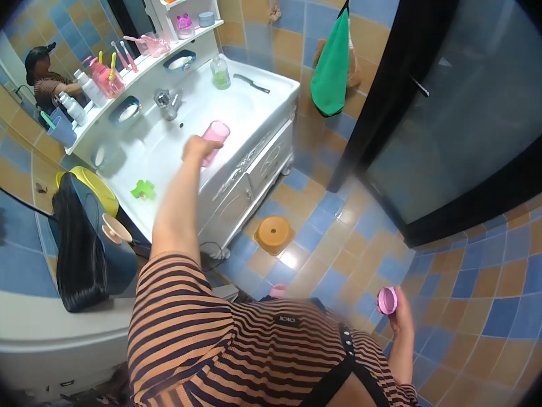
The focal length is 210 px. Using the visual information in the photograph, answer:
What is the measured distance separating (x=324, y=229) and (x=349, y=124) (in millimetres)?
707

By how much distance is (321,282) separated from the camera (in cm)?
120.0

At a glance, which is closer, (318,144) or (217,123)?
(217,123)

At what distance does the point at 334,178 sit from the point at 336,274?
59.8 centimetres

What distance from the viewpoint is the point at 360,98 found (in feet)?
2.161

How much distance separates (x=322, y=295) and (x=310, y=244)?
0.339 m

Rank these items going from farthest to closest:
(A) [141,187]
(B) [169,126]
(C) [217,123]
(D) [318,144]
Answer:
1. (D) [318,144]
2. (B) [169,126]
3. (A) [141,187]
4. (C) [217,123]

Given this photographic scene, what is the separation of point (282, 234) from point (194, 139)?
2.739ft

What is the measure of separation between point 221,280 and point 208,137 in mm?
898

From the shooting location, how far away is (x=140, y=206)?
62.4 centimetres

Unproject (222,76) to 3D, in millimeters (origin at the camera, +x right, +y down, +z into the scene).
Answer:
(-206, -539, 753)

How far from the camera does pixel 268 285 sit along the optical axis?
1.250 m

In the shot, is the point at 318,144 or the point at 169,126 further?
the point at 318,144

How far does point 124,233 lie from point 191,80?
728 mm

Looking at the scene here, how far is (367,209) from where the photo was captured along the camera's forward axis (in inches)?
50.15

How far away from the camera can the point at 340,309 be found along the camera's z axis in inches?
45.15

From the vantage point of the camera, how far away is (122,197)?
61.5 cm

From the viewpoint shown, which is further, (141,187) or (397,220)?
(397,220)

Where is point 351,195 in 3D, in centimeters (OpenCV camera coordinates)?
(54.1, -5.2, 133.0)

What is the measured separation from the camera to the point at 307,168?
1380mm

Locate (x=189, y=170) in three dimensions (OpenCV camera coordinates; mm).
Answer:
(-154, -63, 372)

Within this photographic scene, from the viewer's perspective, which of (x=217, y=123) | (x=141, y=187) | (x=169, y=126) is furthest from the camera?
(x=169, y=126)

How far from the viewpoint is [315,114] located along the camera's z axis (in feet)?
3.029
